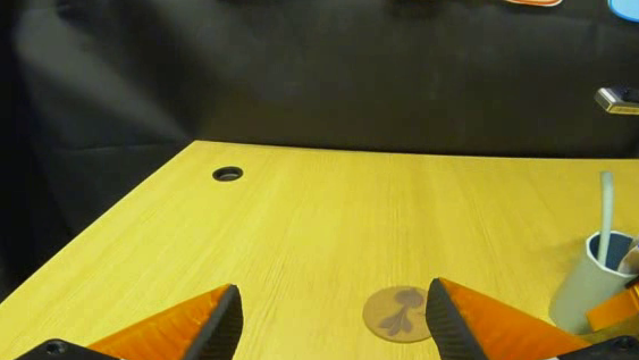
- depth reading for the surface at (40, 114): 61.4cm
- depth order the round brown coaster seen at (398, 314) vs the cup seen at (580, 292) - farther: The round brown coaster
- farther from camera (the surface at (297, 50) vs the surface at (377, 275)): The surface at (297, 50)
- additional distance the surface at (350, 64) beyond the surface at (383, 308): 25.0cm
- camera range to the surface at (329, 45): 57.3cm
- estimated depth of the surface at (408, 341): 29.9cm
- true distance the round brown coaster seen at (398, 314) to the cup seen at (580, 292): 17.7cm
